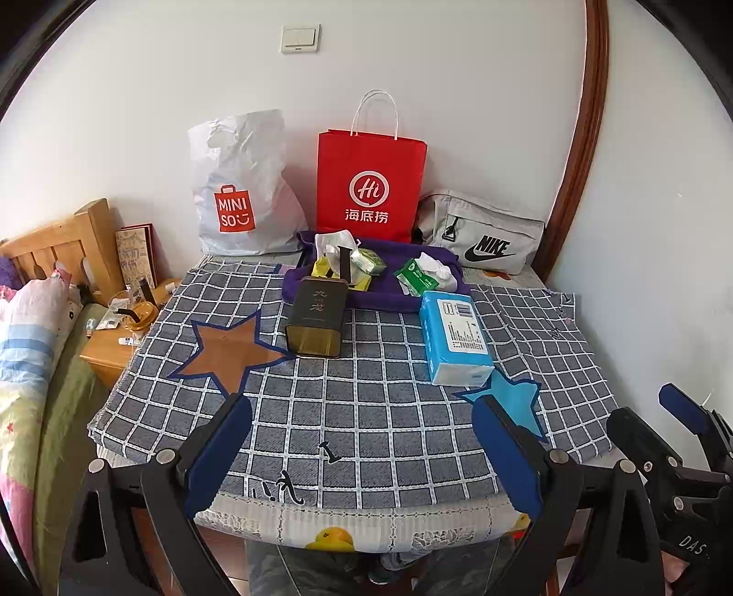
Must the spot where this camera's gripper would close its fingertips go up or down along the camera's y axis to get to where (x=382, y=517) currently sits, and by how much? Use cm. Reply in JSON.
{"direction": "down", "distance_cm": 18.7}

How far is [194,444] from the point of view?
0.072m

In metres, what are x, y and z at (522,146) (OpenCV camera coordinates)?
(0.446, -0.482, 0.583)

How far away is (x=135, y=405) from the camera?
291 mm

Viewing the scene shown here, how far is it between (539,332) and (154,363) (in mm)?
722

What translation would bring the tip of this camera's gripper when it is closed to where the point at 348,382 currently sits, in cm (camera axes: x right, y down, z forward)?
(-1.8, 5.5, 26.1)

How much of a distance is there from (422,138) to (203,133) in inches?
20.02

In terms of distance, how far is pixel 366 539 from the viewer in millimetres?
237

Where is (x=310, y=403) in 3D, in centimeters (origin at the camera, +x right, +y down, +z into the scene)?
(-6.8, 11.1, 35.6)

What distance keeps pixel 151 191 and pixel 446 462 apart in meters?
0.975

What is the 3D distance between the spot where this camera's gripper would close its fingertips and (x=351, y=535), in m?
0.227

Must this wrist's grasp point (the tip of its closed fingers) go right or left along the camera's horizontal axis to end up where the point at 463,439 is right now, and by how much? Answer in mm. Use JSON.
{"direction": "right", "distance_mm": 137}

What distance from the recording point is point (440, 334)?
401 millimetres

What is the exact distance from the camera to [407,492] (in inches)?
10.91

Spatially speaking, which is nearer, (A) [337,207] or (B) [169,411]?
(B) [169,411]

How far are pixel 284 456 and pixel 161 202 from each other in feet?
2.619

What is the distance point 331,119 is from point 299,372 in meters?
0.576

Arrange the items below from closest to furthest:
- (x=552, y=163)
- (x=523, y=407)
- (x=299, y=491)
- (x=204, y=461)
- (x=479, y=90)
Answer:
1. (x=204, y=461)
2. (x=299, y=491)
3. (x=523, y=407)
4. (x=479, y=90)
5. (x=552, y=163)

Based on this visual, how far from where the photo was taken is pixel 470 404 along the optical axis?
37.2cm

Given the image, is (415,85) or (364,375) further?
(415,85)

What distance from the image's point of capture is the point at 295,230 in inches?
23.49

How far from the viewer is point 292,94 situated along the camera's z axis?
49.6 cm

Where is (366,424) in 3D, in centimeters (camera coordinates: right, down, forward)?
(0.6, 13.6, 34.4)

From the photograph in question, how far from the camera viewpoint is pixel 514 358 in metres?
0.446

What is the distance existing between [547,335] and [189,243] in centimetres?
100.1

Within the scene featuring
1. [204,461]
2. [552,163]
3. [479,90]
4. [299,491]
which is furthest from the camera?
[552,163]
